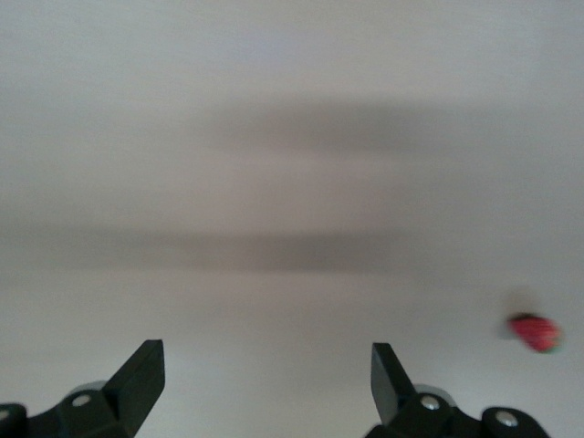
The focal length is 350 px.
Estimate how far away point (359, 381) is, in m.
0.342
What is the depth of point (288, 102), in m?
0.233
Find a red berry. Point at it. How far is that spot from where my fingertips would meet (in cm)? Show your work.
Where the fingertips would meet: pixel (271, 349), depth ≈ 16.4 cm
Red berry: pixel (534, 333), depth ≈ 30.3 cm
Ahead = object depth − fingertip depth = 30.3 − 16.4 = 13.9 cm
Right of the fingertips ≈ 21.9 cm
Down from the fingertips ≈ 3.8 cm
Total distance = √(ahead² + right² + down²) = √(13.9² + 21.9² + 3.8²) = 26.2 cm
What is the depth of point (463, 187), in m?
0.267
